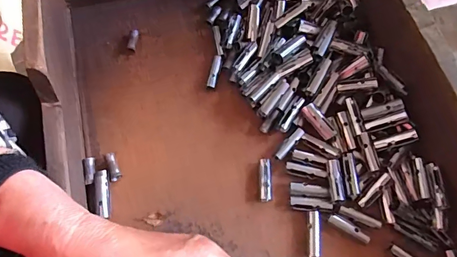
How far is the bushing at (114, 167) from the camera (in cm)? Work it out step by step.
Opposite edges: (109, 152), (116, 181)
Actual span ≈ 2.7 cm
Span in pixels = √((116 − 109)² + (181 − 152)²) = 30 px
Focal length ≈ 390 px
Distance = focal length × actual span / span in pixels = 390 × 2.7 / 30 = 35.1 cm
